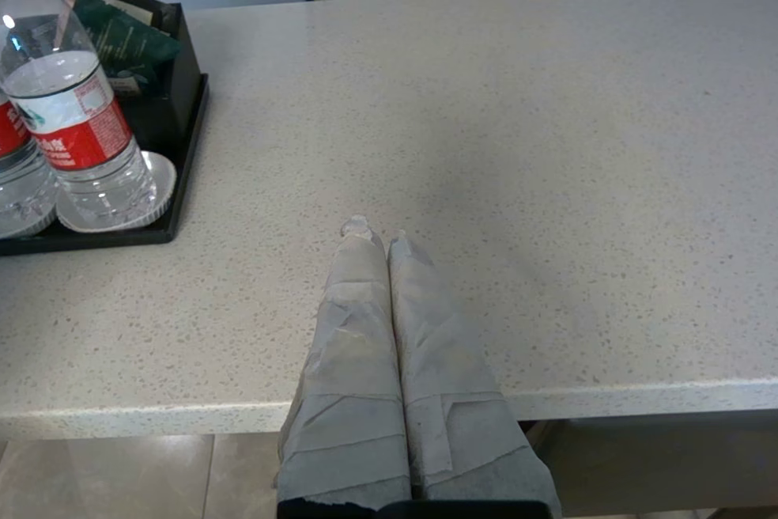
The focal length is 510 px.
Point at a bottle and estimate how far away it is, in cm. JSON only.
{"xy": [32, 34], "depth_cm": 29.7}
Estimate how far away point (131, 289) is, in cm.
33.2
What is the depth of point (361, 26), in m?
0.557
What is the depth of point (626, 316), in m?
0.304
